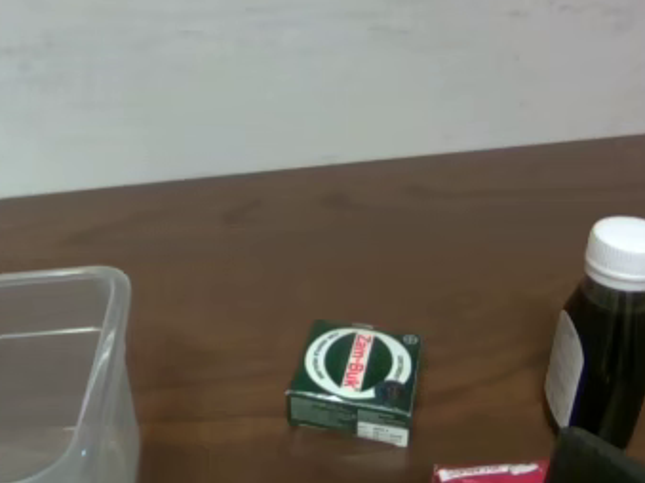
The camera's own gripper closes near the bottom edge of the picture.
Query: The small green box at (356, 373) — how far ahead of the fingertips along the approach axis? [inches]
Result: That'd be 7.6 in.
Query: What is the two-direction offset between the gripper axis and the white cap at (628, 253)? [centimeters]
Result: To line the gripper up with the white cap at (628, 253) in its own frame, it should move 15.6 cm right and 3.3 cm down.
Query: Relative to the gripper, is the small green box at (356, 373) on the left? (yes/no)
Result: no
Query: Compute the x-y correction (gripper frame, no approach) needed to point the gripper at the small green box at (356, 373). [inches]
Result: The gripper should go 2.3 in right and 4.8 in down.
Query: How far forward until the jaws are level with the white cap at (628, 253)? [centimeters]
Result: 15.3 cm more.
